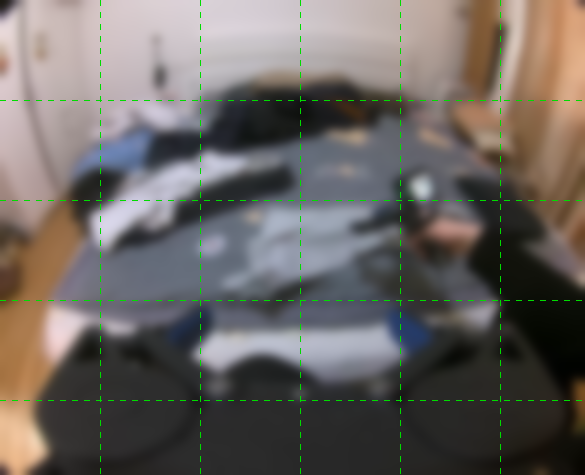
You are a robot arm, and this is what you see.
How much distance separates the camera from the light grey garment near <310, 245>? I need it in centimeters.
60.6 centimetres.
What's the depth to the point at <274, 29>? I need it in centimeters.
159.2 centimetres.
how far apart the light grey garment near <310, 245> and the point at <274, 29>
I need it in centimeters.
189.6 centimetres.
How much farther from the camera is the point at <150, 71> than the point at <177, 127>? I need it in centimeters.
45.4 centimetres.
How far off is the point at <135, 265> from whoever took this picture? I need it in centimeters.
57.7 centimetres.
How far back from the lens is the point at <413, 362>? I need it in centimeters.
6.8 centimetres.
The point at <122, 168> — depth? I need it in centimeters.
96.3 centimetres.
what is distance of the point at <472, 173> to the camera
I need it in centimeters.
101.9 centimetres.
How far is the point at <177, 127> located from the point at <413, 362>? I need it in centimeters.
148.3 centimetres.
